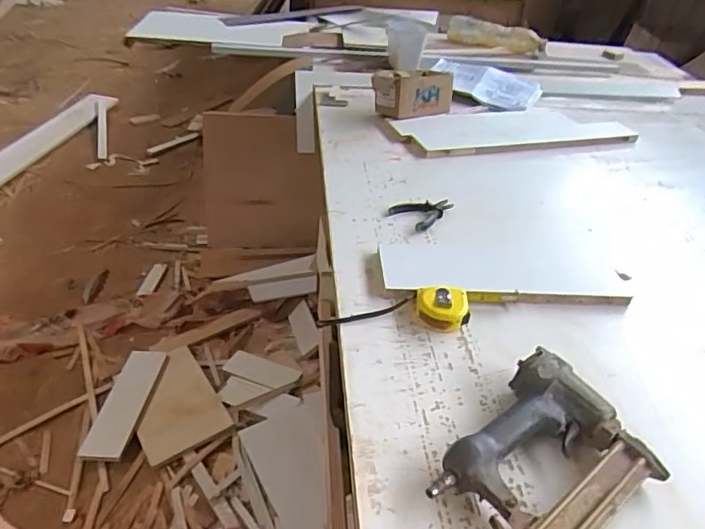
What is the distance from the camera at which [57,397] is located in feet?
5.055

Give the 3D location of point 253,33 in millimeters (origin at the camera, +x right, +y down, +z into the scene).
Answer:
(-427, -996, 2381)

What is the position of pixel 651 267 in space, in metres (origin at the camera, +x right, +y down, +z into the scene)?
(0.474, 0.004, 0.874)

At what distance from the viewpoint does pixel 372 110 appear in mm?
1315

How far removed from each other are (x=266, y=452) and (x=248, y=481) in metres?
0.142

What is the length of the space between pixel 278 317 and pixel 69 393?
2.140ft

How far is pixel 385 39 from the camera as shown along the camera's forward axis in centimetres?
165.5

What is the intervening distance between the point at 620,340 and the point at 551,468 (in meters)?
0.254

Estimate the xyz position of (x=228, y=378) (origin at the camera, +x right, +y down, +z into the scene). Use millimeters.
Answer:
(-360, 330, 1600)

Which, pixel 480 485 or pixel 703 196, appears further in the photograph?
pixel 703 196

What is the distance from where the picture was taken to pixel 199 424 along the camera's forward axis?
1485 millimetres

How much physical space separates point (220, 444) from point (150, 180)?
158.3 centimetres

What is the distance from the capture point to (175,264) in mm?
2083

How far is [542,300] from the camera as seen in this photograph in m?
0.765

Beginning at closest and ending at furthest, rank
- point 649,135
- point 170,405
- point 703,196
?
point 703,196, point 649,135, point 170,405

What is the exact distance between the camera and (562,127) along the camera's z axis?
130.5 centimetres

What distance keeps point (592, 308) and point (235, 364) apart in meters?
1.151

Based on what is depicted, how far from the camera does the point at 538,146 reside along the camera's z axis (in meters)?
1.234

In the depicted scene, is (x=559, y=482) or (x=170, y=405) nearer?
(x=559, y=482)

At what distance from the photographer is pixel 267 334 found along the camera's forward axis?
5.948 feet

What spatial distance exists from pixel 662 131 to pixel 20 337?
6.341ft

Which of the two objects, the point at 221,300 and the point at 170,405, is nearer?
the point at 170,405

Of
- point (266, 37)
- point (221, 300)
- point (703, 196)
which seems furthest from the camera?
point (266, 37)
